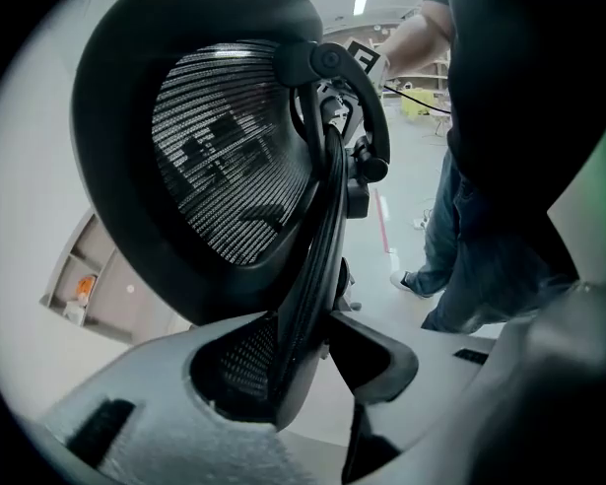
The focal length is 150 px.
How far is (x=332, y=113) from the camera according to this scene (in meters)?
0.27

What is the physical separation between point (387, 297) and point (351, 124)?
1041 mm

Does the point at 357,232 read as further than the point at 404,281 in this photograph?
Yes

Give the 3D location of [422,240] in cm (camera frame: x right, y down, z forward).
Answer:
(97.5, -1.6, 102.9)

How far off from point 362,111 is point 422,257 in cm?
115.2

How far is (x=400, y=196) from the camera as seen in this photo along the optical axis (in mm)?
1343

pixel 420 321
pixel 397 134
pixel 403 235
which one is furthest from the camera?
pixel 397 134

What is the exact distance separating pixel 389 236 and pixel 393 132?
2.51 metres

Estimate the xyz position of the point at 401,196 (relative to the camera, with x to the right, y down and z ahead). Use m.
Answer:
(1.019, -0.472, 1.338)

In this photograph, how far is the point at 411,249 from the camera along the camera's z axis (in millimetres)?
1027

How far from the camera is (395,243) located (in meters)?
1.10

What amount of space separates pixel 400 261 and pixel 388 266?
0.10 meters

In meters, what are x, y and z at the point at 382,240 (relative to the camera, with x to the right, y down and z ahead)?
(0.671, -0.019, 1.165)

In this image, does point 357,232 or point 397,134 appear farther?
point 397,134

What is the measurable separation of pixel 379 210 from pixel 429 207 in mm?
494

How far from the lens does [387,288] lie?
0.95 m

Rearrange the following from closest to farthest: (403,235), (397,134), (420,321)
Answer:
(420,321), (403,235), (397,134)

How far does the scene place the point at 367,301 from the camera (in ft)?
3.14

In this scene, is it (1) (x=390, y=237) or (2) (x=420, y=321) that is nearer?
(2) (x=420, y=321)

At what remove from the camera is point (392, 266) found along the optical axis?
1.02 meters

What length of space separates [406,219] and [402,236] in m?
0.20

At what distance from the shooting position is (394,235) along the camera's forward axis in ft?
3.76

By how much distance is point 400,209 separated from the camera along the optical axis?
4.136 ft
